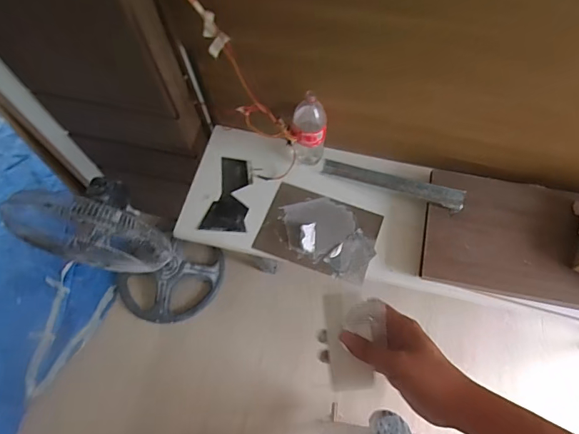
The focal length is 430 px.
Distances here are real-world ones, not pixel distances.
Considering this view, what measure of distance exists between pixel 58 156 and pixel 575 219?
1790 millimetres

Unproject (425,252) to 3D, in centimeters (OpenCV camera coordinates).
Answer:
(39.1, 10.1, 119.6)

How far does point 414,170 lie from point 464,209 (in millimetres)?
194

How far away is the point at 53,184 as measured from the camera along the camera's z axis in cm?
224.1

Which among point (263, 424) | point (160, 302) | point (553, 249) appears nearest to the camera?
point (553, 249)

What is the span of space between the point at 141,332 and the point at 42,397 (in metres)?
0.432

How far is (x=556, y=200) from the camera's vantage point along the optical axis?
1.178 m

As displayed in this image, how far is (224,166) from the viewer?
4.428ft

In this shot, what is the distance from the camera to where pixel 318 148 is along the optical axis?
1323 millimetres

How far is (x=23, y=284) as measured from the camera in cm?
204.5

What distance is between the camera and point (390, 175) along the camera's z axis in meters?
1.318

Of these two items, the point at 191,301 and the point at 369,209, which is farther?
the point at 191,301

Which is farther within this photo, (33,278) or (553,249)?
(33,278)

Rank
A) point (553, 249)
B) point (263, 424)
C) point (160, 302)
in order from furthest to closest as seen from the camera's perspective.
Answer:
point (160, 302), point (263, 424), point (553, 249)

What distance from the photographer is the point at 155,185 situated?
2030 millimetres

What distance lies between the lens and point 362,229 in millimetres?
1270

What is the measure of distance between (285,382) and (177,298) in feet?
2.001

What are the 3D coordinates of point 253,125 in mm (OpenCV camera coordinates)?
(-101, -259, 1214)

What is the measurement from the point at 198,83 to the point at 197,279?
3.246 feet

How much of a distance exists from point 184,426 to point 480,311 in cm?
137.1

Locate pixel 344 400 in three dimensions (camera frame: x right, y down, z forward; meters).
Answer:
(0.221, 0.731, 1.679)

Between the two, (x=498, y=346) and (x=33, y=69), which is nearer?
(x=33, y=69)

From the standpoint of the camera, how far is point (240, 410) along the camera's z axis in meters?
1.808
